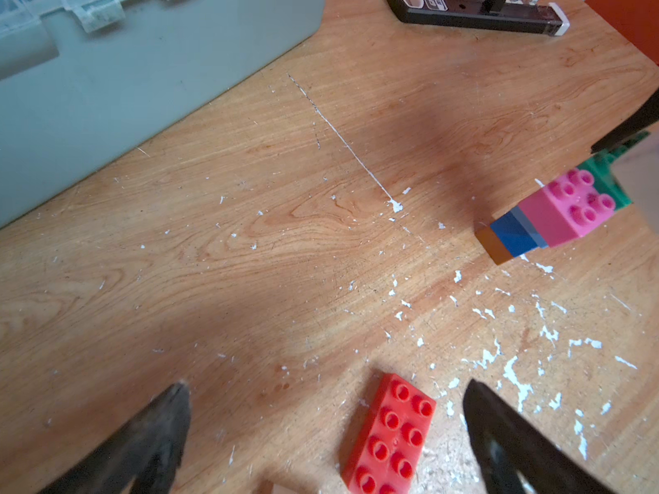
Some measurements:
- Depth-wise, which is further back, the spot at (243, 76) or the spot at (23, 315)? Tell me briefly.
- That's the spot at (243, 76).
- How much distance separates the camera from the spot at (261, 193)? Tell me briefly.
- The depth is 23.3 centimeters.
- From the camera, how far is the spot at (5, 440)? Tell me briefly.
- Approximately 15.0 centimeters.
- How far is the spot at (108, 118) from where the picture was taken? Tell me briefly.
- Approximately 18.4 centimeters.
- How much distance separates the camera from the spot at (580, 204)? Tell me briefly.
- Maybe 17.7 centimeters.
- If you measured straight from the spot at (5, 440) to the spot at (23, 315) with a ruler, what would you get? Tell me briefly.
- It comes to 6.4 centimeters.
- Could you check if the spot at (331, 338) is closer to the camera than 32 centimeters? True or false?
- True
